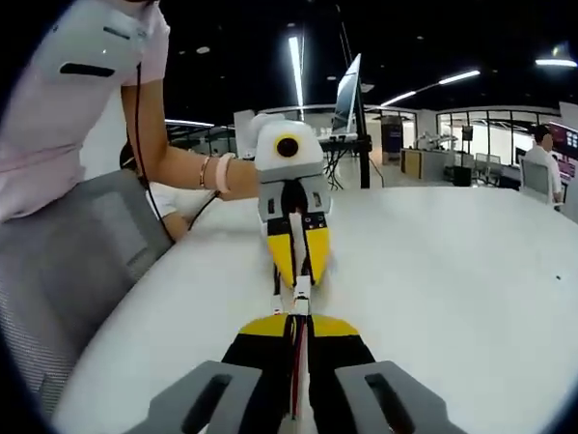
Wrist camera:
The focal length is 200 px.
What's the camera depth reading for the small white plug @ (299, 302) (cm)? Digits only. -> 13.4
what is distance of the point at (196, 287) to the camera
Give it in cm. Digits only. -> 20.9
How far is the point at (439, 184) from where the picture was taken (cm)? Digits only. -> 350.7
How far does the point at (280, 62) lie from the point of view of this shot (cm)? Digits only. -> 301.6
